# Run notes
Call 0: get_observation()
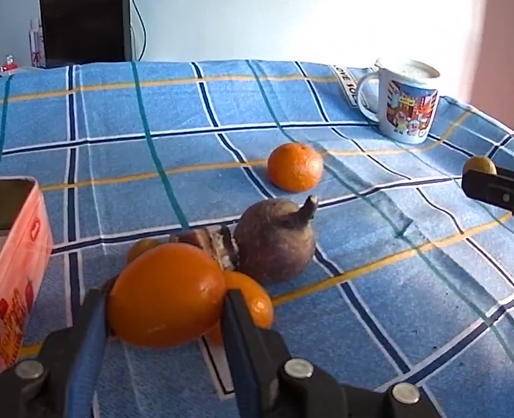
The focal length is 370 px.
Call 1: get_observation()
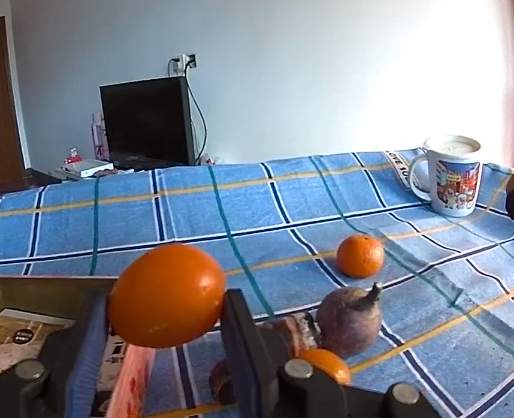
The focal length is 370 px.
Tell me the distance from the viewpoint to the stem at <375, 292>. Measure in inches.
approx. 8.9 in
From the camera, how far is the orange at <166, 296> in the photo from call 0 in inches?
approx. 4.3 in
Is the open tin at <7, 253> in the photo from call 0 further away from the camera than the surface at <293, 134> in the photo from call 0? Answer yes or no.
no
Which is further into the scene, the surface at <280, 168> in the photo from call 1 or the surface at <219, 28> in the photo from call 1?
the surface at <219, 28> in the photo from call 1
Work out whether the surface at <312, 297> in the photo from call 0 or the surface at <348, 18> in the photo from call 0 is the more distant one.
the surface at <348, 18> in the photo from call 0
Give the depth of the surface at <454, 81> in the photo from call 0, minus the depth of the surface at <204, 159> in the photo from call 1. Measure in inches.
-28.4 in
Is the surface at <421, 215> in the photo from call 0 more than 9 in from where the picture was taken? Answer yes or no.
yes
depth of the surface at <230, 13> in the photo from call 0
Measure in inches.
approx. 51.5 in
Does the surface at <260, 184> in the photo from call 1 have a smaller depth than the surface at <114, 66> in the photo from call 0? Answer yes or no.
no
